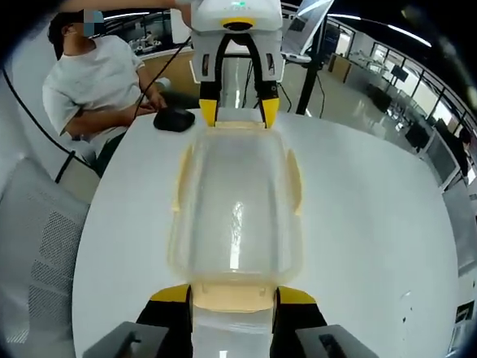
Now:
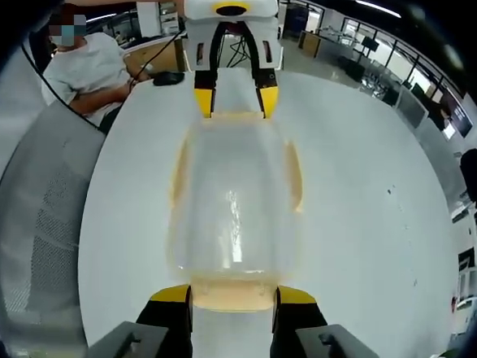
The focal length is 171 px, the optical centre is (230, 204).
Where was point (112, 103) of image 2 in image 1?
[116, 127]
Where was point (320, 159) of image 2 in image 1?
[346, 304]
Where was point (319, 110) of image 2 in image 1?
[365, 205]
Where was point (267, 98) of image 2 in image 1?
moved
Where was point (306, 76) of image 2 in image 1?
[351, 132]
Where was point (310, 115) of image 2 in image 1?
[354, 220]
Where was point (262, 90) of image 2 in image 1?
moved
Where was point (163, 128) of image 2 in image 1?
[152, 230]
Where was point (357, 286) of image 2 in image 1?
out of view
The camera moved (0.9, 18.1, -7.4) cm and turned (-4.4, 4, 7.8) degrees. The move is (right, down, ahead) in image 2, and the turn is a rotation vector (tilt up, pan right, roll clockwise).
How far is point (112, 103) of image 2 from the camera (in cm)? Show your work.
Match in image 1: (116, 127)
Lens distortion: too large to triangulate
Depth by eye ≈ 53.3 cm
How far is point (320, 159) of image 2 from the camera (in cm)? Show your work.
Match in image 1: (346, 304)
Lens distortion: too large to triangulate
Depth by eye ≈ 26.1 cm
